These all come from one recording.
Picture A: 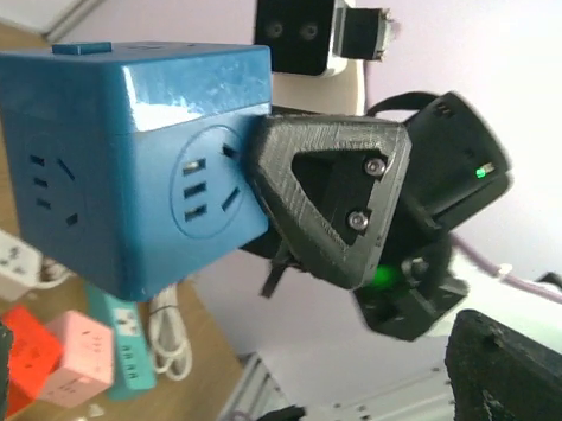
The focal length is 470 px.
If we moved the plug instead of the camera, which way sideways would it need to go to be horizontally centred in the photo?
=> right
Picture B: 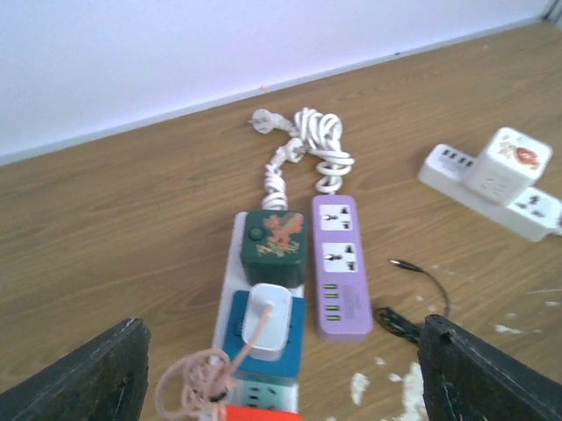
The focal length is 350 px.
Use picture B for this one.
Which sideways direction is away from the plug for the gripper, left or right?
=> left
